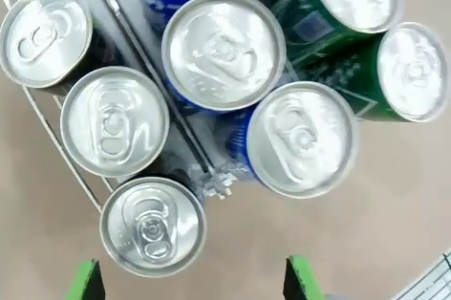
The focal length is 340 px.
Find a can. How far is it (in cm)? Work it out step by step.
Pixel: (222, 51)
Edges: (180, 9), (265, 94)
Size in pixels = √((265 − 180)² + (94 − 9)²) = 120 px
True size ≈ 5.2 cm
Depth = focal length × true size / size in pixels = 340 × 5.2 / 120 = 14.7 cm
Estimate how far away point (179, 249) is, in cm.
16.8
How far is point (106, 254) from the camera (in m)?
0.29
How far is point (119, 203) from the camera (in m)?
0.16
